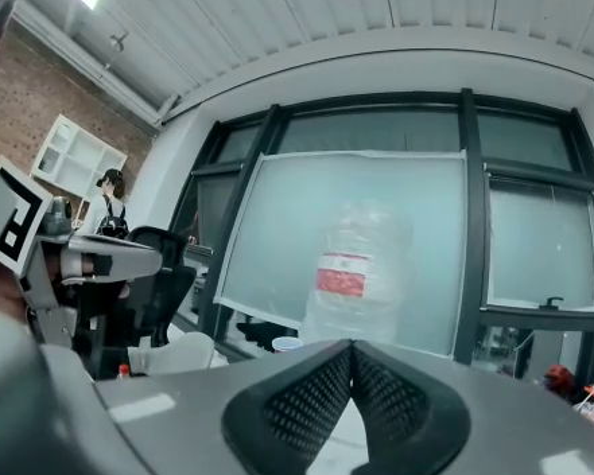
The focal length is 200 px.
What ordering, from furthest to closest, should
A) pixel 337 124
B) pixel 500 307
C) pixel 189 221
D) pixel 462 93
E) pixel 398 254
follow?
pixel 189 221, pixel 337 124, pixel 462 93, pixel 500 307, pixel 398 254

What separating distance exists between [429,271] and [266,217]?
45.74 inches

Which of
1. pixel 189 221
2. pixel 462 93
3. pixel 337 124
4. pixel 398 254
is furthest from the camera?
pixel 189 221

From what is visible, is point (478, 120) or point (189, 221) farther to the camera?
point (189, 221)

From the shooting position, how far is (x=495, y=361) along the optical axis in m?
0.752

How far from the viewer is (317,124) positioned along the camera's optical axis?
5.589 ft

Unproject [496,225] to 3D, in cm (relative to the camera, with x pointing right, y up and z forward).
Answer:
(103.1, 7.1, 73.7)

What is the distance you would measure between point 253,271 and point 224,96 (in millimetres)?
1822

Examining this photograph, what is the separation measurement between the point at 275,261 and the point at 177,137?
1971mm

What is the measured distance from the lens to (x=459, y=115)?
1.023 m

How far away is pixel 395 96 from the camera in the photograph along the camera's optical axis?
1.264 metres

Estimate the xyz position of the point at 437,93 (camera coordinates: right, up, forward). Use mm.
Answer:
(967, 1106, 1079)

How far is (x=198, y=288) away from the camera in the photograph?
175.7 cm

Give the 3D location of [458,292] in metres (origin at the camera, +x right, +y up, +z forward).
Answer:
(0.787, -0.283, 0.777)

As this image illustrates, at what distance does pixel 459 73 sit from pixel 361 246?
1.512 meters

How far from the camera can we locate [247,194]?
1.686 metres

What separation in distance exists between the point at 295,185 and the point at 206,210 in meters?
1.081

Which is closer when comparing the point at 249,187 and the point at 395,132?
the point at 395,132

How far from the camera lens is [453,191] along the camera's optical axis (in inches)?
36.21

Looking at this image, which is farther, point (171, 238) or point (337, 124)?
point (337, 124)

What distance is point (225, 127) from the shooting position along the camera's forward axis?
2349 millimetres

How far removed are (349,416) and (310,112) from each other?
2072mm

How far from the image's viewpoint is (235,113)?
2.124 metres
